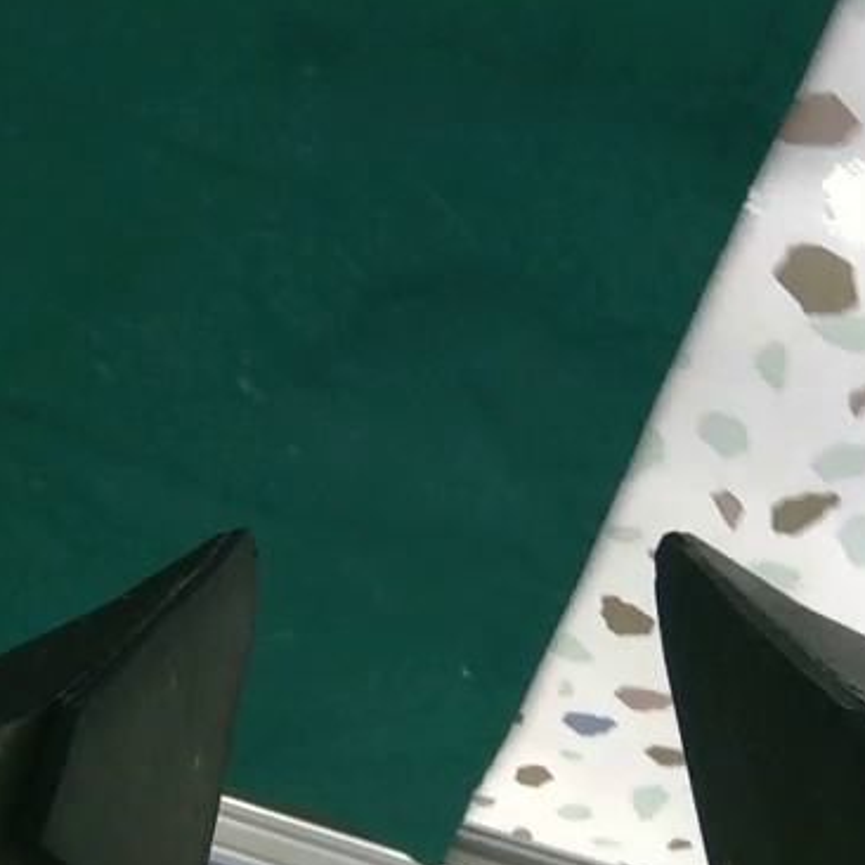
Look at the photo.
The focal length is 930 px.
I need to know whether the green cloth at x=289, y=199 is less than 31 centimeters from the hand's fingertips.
Yes
